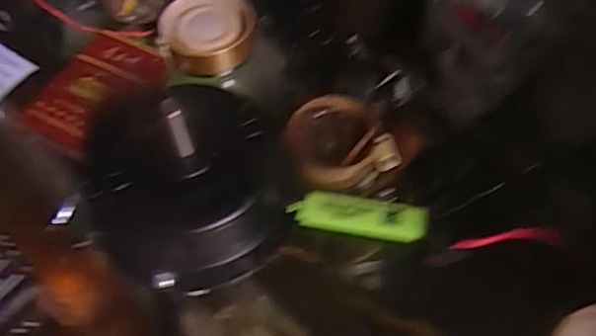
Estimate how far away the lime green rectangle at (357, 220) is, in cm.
31.8
